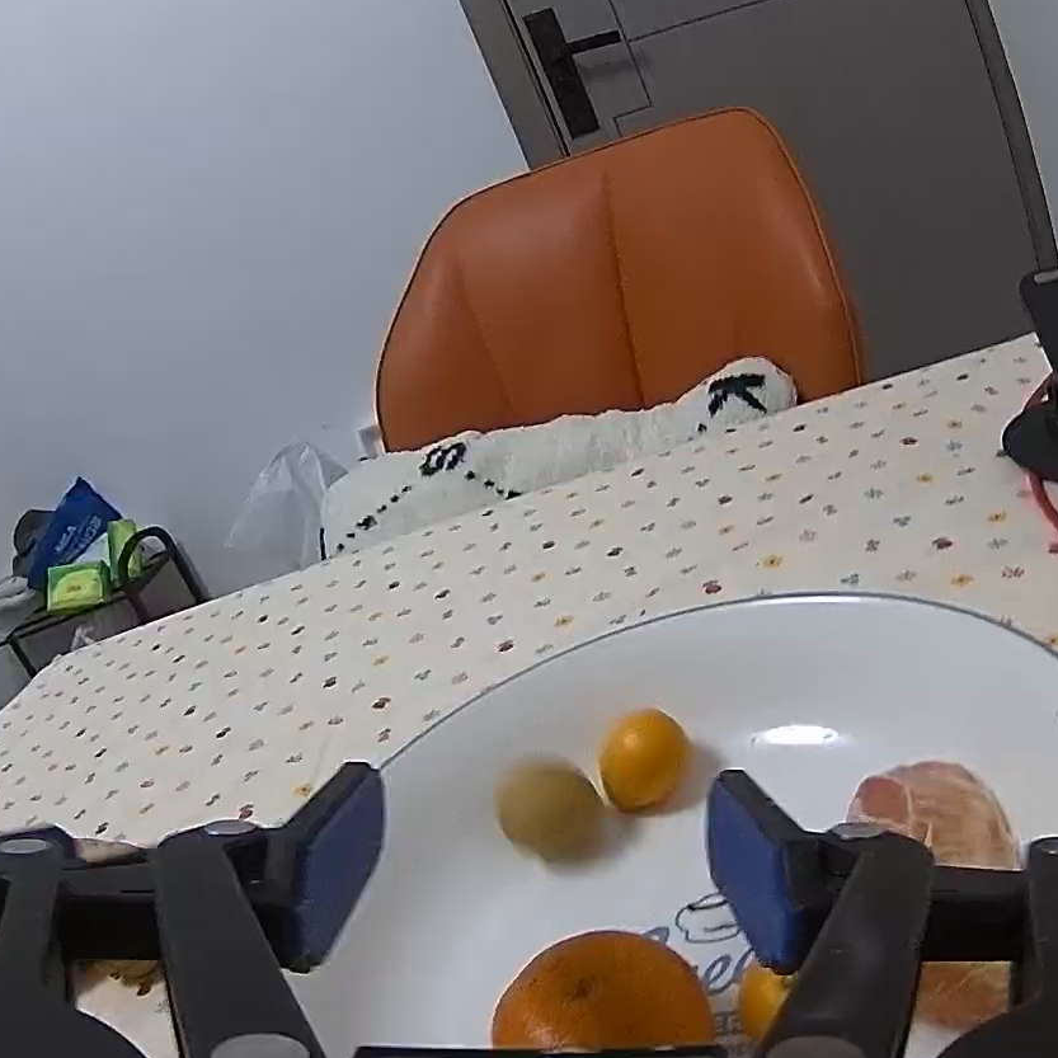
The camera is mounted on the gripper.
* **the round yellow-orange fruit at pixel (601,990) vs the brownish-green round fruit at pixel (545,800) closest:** The round yellow-orange fruit.
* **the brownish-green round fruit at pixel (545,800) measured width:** 0.03 m.
